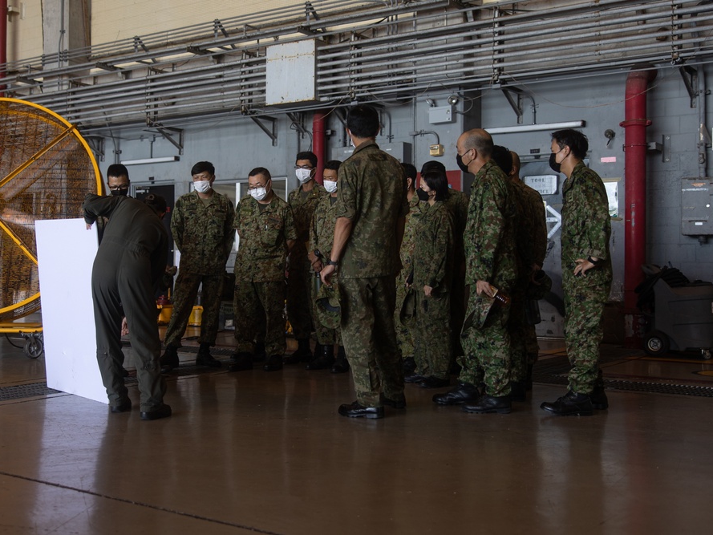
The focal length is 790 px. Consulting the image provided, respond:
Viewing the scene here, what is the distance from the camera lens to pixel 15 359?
6429 mm

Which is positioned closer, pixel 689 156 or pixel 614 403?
pixel 614 403

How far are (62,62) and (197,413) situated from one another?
30.0 ft

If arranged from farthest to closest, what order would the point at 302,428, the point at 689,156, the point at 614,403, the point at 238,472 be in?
the point at 689,156, the point at 614,403, the point at 302,428, the point at 238,472

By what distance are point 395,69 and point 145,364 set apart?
5.29 meters

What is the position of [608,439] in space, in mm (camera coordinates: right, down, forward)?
(1173, 800, 3666)

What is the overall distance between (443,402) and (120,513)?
89.4 inches

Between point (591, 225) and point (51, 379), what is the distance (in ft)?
11.1

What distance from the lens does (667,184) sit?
7.79 meters

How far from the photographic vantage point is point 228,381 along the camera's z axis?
5.31 m

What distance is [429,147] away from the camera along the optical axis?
8840mm

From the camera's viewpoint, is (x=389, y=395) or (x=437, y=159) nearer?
(x=389, y=395)

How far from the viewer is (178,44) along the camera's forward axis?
10.8 metres

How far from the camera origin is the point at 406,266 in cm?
581

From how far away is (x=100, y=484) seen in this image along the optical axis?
285 cm

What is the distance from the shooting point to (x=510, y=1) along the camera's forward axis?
300 inches

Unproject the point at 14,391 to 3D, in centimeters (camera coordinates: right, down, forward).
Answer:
(-214, 77, 491)

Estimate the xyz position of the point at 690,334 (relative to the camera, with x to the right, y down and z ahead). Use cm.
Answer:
(291, 59, 688)

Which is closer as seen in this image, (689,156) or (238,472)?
(238,472)

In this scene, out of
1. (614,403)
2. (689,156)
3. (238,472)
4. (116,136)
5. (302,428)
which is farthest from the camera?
(116,136)

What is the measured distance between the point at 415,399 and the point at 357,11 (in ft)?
18.9

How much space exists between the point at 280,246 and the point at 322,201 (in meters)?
0.49

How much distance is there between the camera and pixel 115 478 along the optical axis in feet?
9.64
